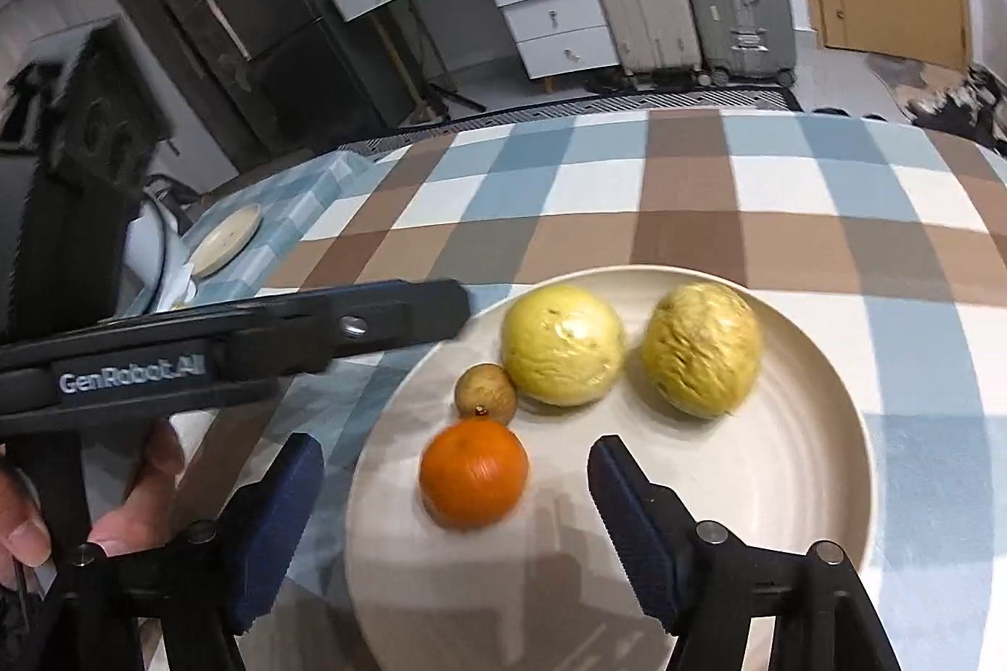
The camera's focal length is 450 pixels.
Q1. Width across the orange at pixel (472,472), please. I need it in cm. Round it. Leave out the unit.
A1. 4

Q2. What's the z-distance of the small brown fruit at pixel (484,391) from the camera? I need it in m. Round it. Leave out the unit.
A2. 0.18

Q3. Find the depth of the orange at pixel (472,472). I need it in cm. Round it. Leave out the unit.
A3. 15

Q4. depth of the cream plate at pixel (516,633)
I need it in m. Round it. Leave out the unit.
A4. 0.13

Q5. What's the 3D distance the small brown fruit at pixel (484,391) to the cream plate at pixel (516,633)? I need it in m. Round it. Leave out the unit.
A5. 0.10

